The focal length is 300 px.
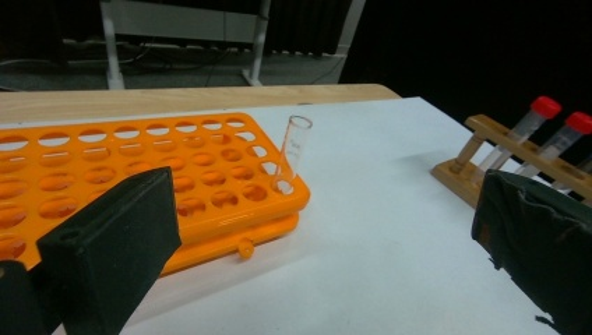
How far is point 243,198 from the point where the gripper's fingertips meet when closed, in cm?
10.6

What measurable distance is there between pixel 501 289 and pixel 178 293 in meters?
0.27

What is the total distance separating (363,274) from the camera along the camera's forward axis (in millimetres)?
243

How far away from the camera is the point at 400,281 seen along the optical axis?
24.7cm

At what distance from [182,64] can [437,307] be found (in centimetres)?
195.1

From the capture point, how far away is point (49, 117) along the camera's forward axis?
0.32m

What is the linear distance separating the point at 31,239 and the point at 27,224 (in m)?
0.01

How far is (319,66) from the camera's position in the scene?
7.865 feet

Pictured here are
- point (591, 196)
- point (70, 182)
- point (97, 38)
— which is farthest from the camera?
point (97, 38)

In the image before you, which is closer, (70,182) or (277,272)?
(70,182)

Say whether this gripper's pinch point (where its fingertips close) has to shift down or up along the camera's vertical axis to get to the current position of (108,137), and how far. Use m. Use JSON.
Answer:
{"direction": "up", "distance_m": 0.030}

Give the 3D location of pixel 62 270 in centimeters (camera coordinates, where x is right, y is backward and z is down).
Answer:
(-4.2, -5.5, 1.9)

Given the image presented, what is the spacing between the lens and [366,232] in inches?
11.02

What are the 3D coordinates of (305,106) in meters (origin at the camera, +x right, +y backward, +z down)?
(0.013, -0.446, -0.090)

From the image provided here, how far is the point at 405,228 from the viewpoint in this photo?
0.30m

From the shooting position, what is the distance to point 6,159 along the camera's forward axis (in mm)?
188

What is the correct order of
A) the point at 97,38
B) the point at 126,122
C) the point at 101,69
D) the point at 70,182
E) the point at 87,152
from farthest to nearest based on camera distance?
the point at 97,38 > the point at 101,69 > the point at 126,122 > the point at 87,152 > the point at 70,182

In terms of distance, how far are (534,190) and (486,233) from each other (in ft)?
0.05

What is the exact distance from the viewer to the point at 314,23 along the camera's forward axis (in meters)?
2.31

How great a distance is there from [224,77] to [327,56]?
114.4cm

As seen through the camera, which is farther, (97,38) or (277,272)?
(97,38)

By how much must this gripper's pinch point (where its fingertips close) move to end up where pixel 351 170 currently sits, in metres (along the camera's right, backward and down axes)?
(0.054, -0.236, -0.004)

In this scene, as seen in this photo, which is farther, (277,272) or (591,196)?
(591,196)

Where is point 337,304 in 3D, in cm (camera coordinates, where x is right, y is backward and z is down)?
(2.9, -21.7, 9.8)

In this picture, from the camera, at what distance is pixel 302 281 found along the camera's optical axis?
22.5 centimetres

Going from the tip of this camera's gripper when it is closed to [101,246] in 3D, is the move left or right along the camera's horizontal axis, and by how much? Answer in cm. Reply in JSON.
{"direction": "left", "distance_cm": 4.7}

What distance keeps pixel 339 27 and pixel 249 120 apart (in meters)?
2.46
